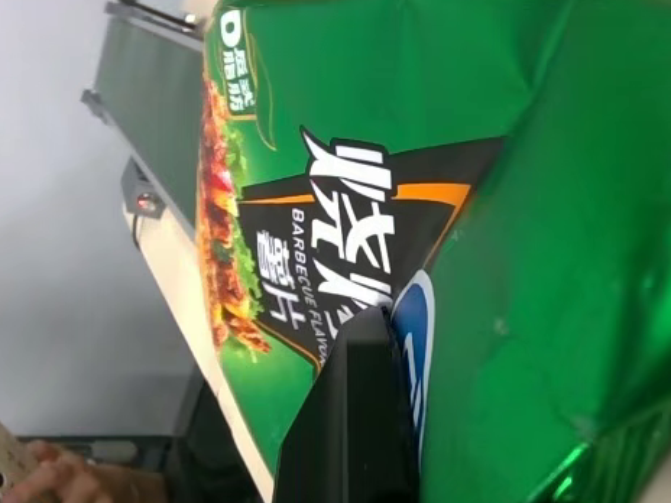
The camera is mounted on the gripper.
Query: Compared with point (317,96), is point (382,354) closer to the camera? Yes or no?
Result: Yes.
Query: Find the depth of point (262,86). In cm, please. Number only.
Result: 12.5
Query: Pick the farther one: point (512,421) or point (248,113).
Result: point (248,113)
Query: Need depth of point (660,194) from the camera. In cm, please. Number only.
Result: 7.0
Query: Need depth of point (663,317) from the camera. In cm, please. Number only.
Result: 6.7
